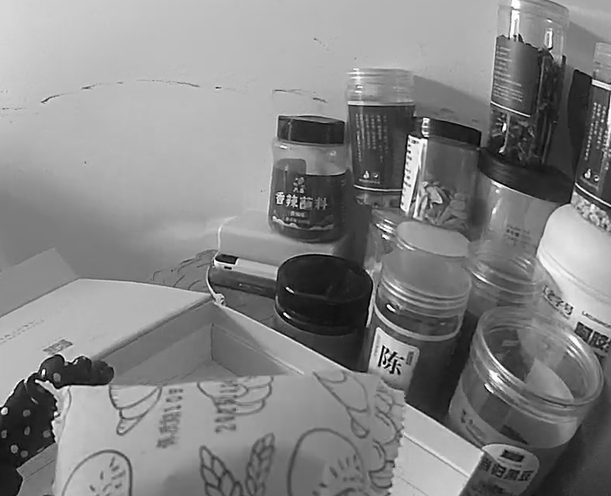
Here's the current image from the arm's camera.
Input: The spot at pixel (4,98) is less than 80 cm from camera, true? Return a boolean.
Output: true
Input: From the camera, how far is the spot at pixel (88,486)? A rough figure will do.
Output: Approximately 7 cm.
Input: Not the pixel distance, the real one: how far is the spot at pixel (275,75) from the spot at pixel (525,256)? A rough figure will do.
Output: Just about 28 cm.
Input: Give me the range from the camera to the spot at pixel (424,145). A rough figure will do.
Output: Its depth is about 37 cm.
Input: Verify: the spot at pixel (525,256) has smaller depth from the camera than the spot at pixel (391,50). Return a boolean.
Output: true
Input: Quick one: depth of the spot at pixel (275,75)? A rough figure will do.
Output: Somewhere near 46 cm.
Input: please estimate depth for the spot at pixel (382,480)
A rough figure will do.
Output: The depth is 8 cm.
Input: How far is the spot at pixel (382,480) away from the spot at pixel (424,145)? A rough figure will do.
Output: I get 32 cm.
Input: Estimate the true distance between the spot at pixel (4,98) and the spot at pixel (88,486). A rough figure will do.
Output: Looks like 68 cm.
